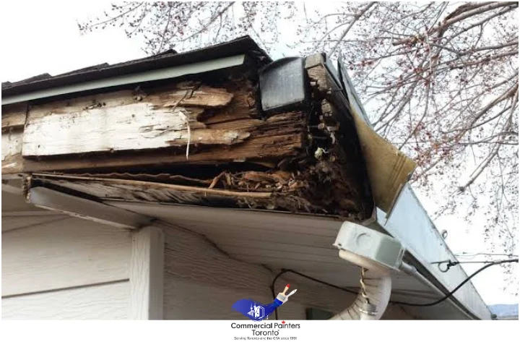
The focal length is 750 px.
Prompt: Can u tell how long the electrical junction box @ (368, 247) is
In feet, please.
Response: 0.4 feet.

